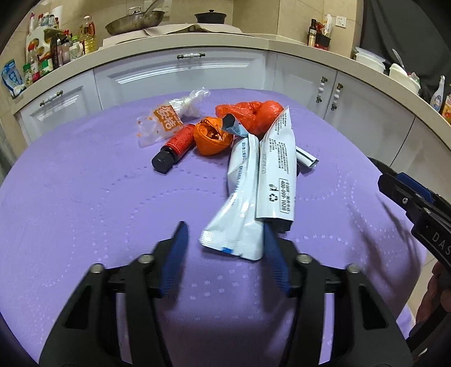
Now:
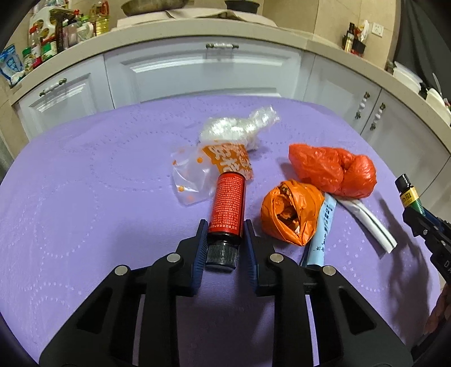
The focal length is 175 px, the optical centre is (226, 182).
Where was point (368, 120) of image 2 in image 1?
[329, 101]
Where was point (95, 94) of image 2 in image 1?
[87, 103]
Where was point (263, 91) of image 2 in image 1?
hidden
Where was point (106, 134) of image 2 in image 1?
[99, 123]
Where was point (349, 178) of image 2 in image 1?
[258, 117]
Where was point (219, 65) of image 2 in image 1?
[190, 71]
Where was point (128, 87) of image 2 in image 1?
[115, 97]
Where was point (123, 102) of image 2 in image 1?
[110, 109]
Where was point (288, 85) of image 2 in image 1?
[255, 83]
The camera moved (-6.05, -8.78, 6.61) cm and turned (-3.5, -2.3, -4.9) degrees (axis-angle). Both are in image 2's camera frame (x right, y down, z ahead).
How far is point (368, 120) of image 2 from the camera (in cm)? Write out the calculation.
Same point in image 1: (329, 101)
Lens distortion: too large to triangulate
Estimated depth ≈ 45.2 cm
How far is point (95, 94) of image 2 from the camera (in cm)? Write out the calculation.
Same point in image 1: (87, 103)
Lens distortion: too large to triangulate
Estimated depth ≈ 39.4 cm
